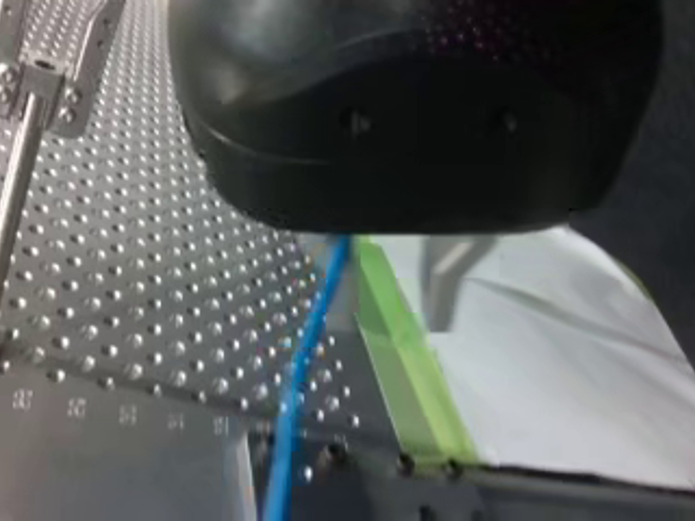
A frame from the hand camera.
The surface at (652, 476) or the surface at (9, 296): which one is farther away from the camera?

The surface at (652, 476).

the surface at (18, 100) further than 20 inches from cam

No.

closer to camera: the surface at (194, 311) or the surface at (298, 452)?

The surface at (298, 452).

